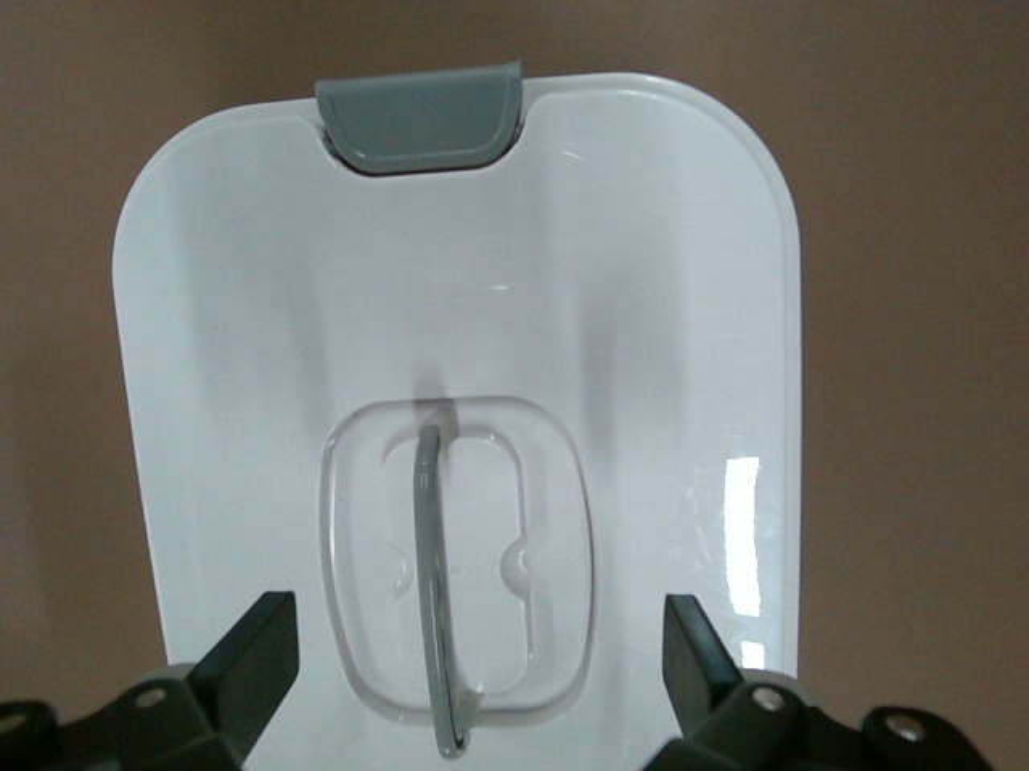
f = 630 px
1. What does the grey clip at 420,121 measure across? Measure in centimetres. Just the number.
2.8
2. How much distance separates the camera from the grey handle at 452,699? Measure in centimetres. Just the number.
21.0
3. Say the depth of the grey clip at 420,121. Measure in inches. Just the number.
7.5
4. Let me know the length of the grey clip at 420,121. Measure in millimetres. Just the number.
60
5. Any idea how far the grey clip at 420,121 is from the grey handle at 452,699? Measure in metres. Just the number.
0.189
